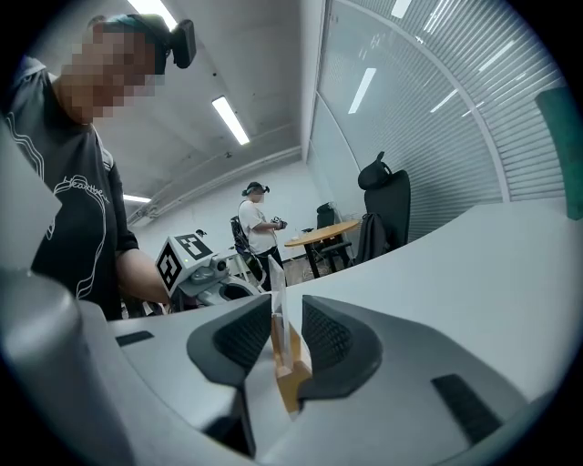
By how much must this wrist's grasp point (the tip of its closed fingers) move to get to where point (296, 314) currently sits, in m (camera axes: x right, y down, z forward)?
(0.020, 0.119, 0.145)

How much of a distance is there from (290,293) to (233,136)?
13.662 feet

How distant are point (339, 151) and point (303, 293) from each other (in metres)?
1.77

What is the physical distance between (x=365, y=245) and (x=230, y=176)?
12.019ft

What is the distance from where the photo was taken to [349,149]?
4.313 feet

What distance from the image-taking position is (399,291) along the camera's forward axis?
7.56 inches

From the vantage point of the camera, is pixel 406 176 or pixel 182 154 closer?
pixel 406 176

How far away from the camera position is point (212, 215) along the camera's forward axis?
3852 mm

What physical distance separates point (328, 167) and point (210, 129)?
2.93 m

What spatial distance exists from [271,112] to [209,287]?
3.75 meters

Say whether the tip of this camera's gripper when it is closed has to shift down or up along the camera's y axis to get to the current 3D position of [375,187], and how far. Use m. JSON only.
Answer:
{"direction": "up", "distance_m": 0.339}

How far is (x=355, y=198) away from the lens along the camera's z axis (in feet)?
5.28

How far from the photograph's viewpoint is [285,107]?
260.4 cm

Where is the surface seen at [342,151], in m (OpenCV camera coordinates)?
(0.633, -0.949, 1.489)

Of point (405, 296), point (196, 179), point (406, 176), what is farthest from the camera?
point (196, 179)

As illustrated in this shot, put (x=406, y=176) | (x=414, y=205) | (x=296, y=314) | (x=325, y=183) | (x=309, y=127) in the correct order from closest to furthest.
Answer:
(x=296, y=314), (x=406, y=176), (x=414, y=205), (x=309, y=127), (x=325, y=183)

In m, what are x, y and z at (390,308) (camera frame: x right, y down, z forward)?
(0.156, 0.123, 0.169)

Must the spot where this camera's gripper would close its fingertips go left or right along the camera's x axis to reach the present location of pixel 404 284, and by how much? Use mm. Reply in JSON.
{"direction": "right", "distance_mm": 219}

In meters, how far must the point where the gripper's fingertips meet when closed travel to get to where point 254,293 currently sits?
0.15

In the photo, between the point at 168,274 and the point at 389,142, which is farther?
the point at 389,142

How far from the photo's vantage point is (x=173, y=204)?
353.0cm

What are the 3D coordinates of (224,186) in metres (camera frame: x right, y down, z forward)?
(-1.952, -1.292, 3.787)

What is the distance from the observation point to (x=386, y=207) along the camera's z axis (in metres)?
0.72

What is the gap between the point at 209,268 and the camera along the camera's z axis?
0.19 meters

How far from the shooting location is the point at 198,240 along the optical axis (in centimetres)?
20.8

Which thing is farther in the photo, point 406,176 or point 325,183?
point 325,183

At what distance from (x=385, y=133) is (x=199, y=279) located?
1243 millimetres
